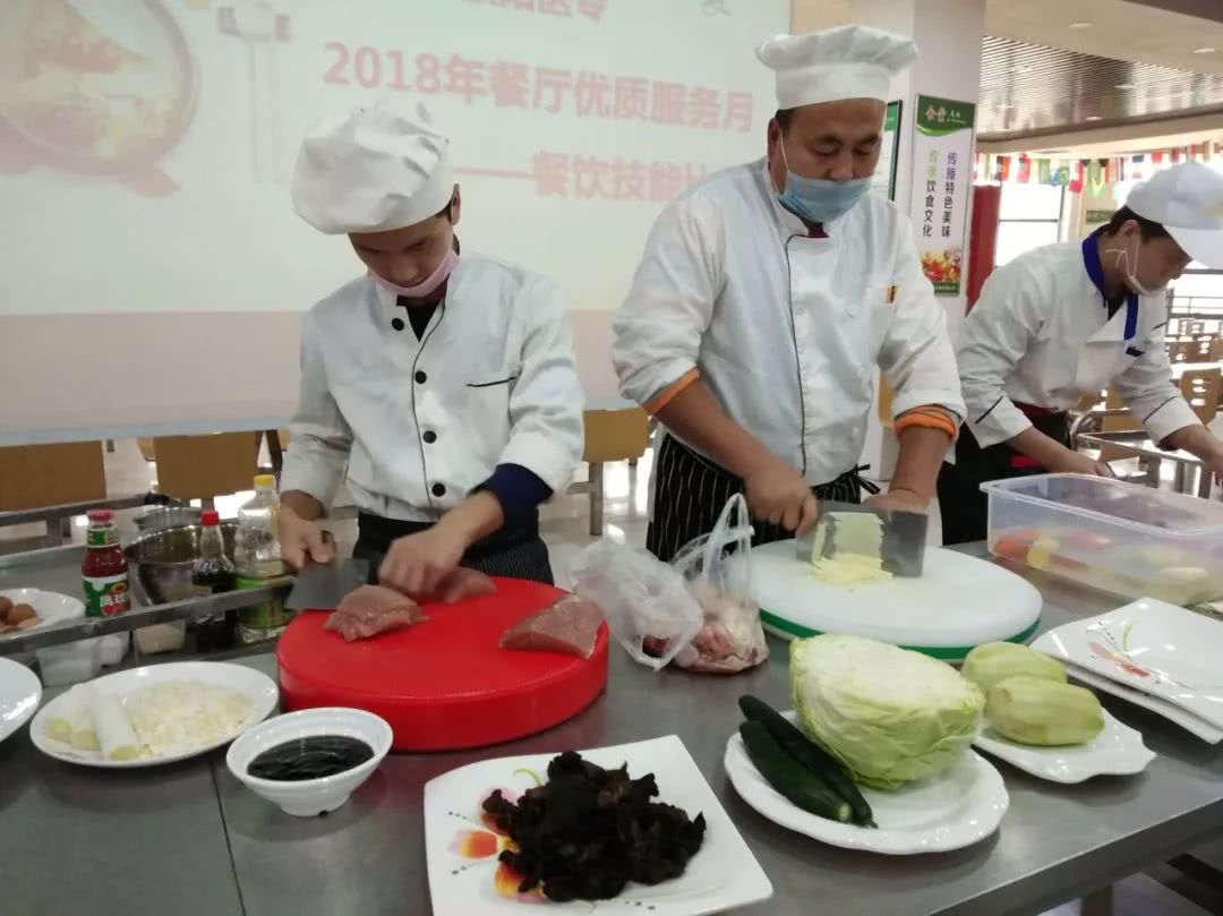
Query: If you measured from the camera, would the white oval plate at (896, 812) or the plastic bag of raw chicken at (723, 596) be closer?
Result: white oval plate
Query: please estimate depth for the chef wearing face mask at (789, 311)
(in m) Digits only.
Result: 1.924
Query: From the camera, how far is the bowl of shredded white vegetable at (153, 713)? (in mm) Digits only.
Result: 1234
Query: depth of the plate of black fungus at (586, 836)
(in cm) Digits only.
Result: 98.5
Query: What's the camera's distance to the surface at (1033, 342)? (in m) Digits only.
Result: 2.536
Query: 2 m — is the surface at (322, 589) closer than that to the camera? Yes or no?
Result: yes
